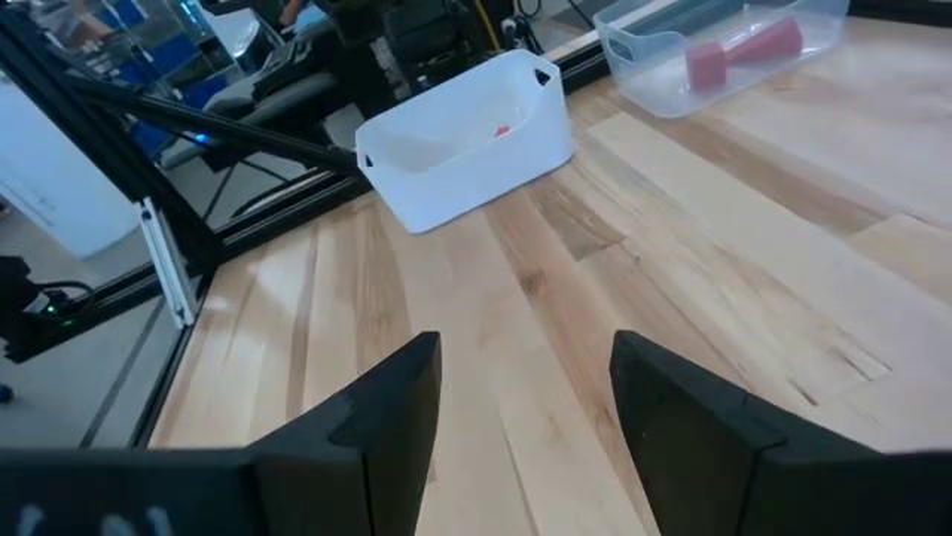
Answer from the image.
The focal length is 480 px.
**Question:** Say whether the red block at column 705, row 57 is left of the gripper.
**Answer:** no

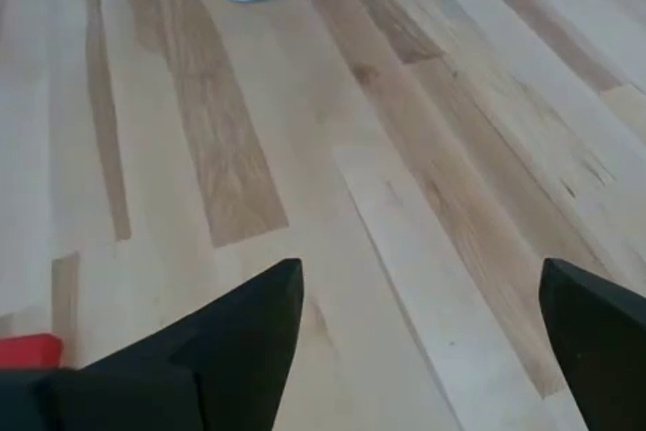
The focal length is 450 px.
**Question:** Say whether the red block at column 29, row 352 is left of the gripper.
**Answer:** yes

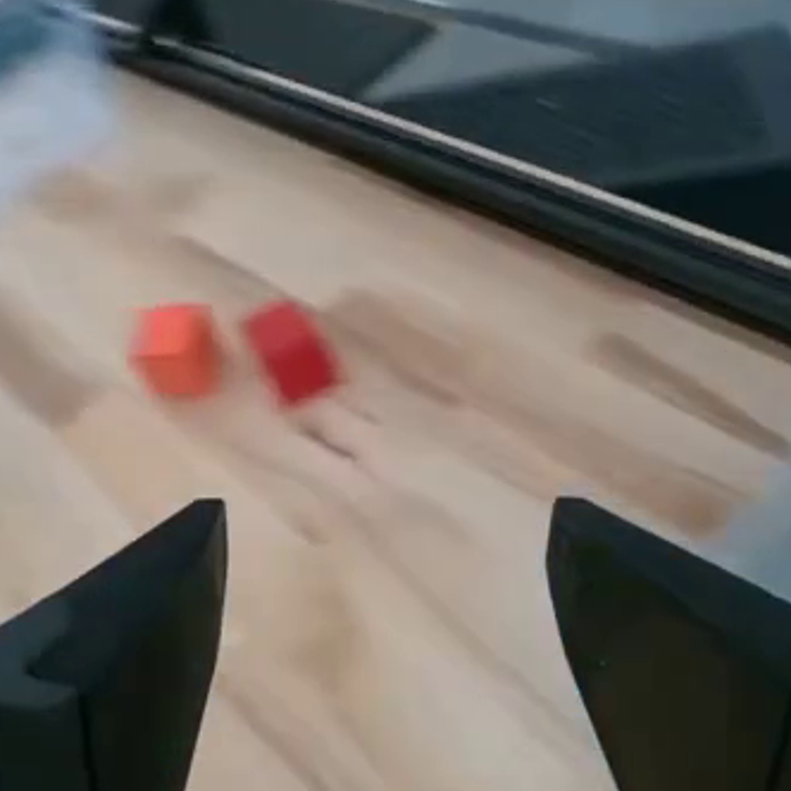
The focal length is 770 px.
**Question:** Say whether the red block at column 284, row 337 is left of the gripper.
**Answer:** yes

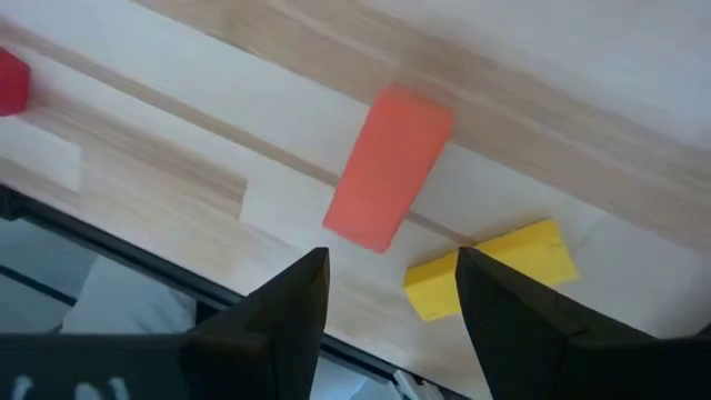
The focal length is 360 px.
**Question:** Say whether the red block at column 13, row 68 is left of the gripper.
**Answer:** yes

